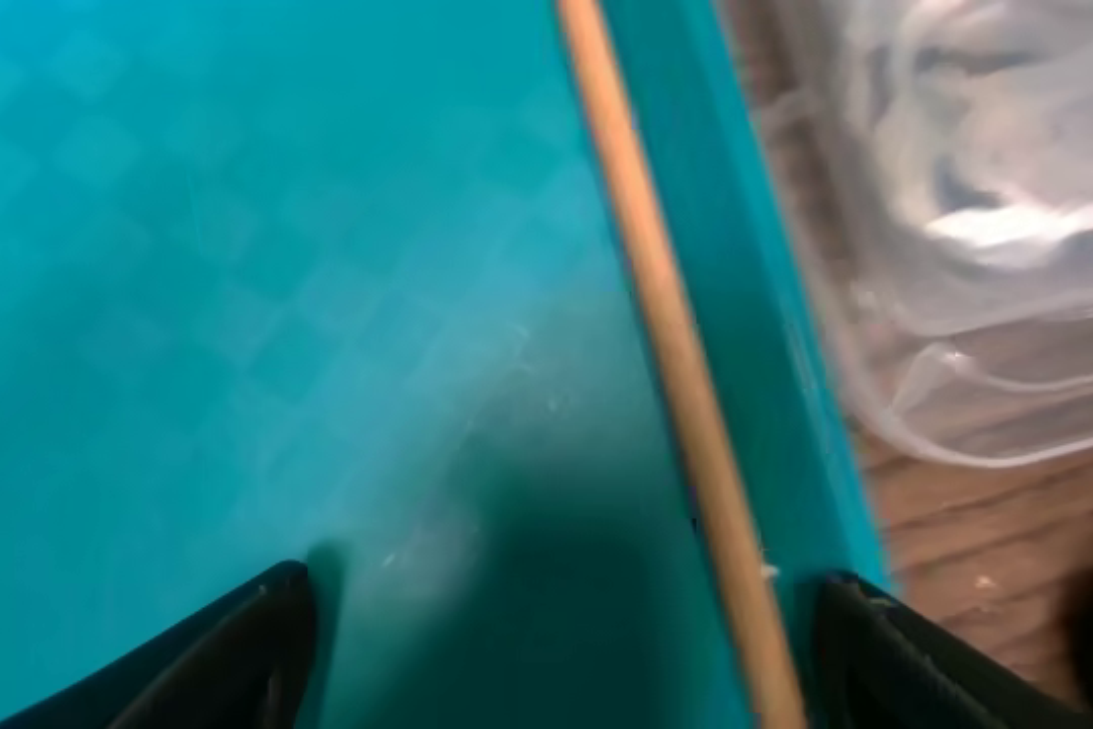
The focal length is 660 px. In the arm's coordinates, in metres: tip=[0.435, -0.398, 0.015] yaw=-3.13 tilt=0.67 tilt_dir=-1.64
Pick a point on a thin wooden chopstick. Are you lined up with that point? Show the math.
Thin wooden chopstick: at (668, 347)
Spot straight below the gripper: (558, 590)
Gap right in the image ≈ 0.017 m
Gap up in the image ≈ 0.039 m
Image right, in the arm's axes = (cos(yaw), sin(yaw)) = (cos(-3.13), sin(-3.13)) = (-1.000, -0.012)
Image up, in the arm's axes = (-sin(yaw), cos(yaw)) = (0.012, -1.000)
Move = gap right × image right + gap up × image up = 0.017 × (-1.000, -0.012) + 0.039 × (0.012, -1.000) = (-0.017, -0.039) m
Target = tip + move = (0.435, -0.398) + (-0.017, -0.039) = (0.418, -0.437) m
Distance to move = √((-0.017)² + (-0.039)²) = 0.043 m
Lined up (within 0.02 m)? 0.043 ≥ 0.02, so no
